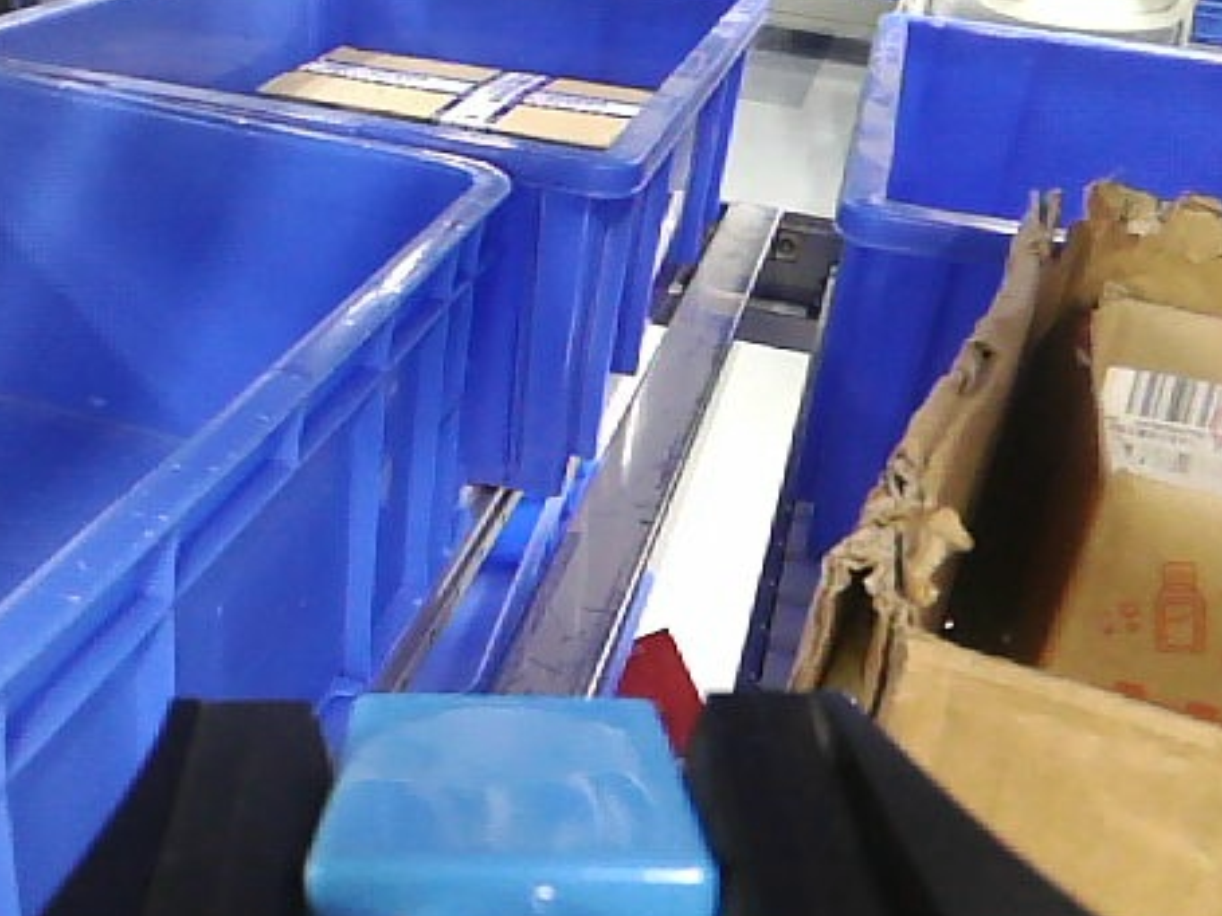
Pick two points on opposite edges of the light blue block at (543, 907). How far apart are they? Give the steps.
Actual size ≈ 2.7 cm
Edge pixels: (310, 907), (715, 907)
Size in the image = 715 − 310 = 405 px
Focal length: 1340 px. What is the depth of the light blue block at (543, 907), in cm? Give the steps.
Depth = focal length × actual size / size in the image = 1340 × 2.7 / 405 = 8.9 cm
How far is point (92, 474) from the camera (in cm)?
59.9
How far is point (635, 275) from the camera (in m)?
0.665
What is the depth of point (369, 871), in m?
0.091
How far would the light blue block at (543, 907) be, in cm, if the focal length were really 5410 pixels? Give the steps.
Depth = focal length × actual size / size in the image = 5410 × 2.7 / 405 = 36.1 cm
